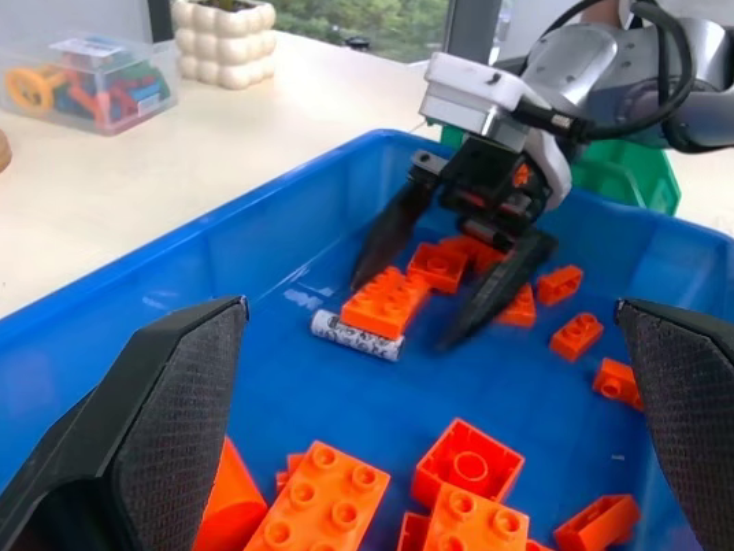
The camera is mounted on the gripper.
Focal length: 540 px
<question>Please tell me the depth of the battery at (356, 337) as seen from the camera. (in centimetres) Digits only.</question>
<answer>26.3</answer>
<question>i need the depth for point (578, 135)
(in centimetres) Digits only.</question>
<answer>22.3</answer>
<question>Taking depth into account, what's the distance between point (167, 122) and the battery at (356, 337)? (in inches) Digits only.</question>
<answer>13.8</answer>
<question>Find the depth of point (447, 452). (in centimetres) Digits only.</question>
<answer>20.9</answer>
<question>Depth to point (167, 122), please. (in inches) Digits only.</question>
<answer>20.0</answer>
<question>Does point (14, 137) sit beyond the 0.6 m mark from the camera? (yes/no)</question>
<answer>No</answer>
